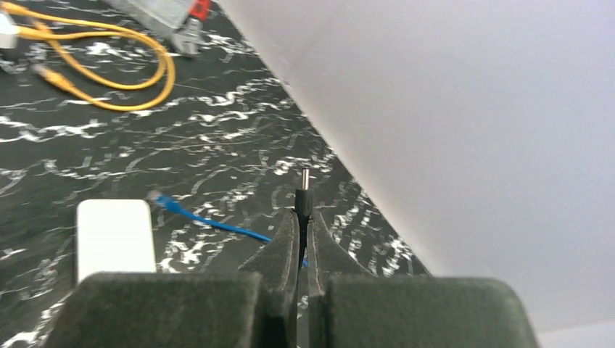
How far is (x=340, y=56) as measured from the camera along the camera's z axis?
66.9cm

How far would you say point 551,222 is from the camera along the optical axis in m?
0.576

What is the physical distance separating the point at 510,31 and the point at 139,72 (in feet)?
1.998

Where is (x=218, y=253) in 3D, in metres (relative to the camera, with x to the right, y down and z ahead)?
(-0.124, 0.106, 0.436)

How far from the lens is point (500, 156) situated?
580 millimetres

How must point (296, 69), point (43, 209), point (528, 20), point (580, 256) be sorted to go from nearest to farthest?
point (43, 209)
point (528, 20)
point (580, 256)
point (296, 69)

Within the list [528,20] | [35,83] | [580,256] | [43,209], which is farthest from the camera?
[580,256]

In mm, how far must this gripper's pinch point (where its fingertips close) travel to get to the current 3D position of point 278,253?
57

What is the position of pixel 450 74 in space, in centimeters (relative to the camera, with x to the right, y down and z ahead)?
(26.2, -18.9, 57.3)

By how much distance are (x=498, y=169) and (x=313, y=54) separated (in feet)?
1.465

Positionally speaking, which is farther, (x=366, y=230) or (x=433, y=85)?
(x=366, y=230)

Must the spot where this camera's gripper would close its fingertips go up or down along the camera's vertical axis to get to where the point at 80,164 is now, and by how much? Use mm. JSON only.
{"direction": "up", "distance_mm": 34}

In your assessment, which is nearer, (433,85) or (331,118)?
(433,85)

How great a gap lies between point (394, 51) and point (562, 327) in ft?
2.137

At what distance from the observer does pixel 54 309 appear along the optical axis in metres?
0.301

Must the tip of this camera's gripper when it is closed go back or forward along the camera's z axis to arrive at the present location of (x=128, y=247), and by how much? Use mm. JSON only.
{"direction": "forward", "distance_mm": 199}

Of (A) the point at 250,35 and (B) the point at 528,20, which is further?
(A) the point at 250,35

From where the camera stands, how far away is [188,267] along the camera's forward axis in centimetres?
40.0

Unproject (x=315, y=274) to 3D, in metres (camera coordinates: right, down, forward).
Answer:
(0.002, 0.024, 0.079)

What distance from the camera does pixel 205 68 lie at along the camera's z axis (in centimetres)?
61.3

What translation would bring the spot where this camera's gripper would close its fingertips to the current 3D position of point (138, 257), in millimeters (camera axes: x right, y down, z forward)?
(-182, 72, 199)

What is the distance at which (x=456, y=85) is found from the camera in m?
0.576

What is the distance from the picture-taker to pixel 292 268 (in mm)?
83

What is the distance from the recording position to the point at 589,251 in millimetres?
562

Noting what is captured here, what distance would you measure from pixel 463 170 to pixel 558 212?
17.4cm

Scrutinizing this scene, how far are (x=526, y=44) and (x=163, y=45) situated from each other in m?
0.623

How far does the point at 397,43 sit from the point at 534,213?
413 millimetres
